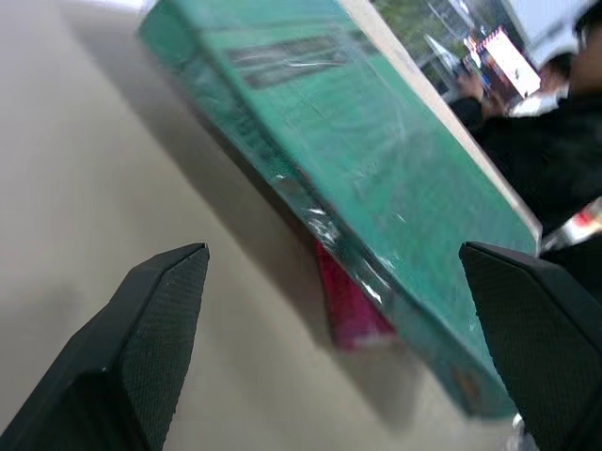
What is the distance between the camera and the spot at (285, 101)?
15.3 cm
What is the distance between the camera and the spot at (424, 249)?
16.2 cm
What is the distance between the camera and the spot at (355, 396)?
14.9 cm
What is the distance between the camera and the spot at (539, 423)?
7.1 cm
